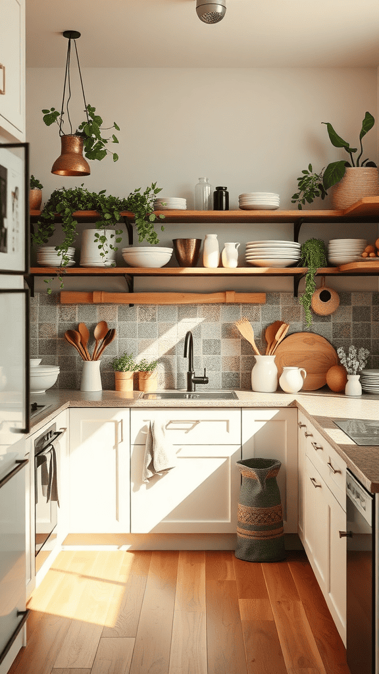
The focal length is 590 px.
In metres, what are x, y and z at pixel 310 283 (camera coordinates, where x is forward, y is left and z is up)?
(3.47, -0.71, 0.31)

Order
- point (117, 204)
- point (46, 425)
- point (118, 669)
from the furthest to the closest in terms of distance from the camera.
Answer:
point (117, 204)
point (46, 425)
point (118, 669)

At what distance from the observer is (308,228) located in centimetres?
373

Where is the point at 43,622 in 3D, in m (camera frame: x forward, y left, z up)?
(2.51, 0.62, -1.21)

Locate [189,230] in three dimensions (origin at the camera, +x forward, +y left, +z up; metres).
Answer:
(3.75, 0.00, 0.68)

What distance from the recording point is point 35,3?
290 cm

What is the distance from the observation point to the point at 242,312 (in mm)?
3738

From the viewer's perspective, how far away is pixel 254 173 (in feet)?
12.2

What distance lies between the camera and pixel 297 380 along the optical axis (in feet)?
11.3

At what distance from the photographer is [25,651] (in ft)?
7.51

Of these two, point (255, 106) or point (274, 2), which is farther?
point (255, 106)

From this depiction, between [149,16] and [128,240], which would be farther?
[128,240]

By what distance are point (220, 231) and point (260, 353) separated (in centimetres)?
81

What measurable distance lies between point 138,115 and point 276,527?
2587 millimetres

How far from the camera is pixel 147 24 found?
3.11 metres

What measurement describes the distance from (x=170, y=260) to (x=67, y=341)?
824mm

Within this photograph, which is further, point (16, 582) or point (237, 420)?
point (237, 420)

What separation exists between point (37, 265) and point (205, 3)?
5.74ft

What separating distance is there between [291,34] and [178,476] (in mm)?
2483

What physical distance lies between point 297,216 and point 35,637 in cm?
252

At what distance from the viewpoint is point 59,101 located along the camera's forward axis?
3.72m

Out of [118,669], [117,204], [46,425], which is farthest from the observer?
[117,204]

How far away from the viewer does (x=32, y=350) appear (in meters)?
3.76
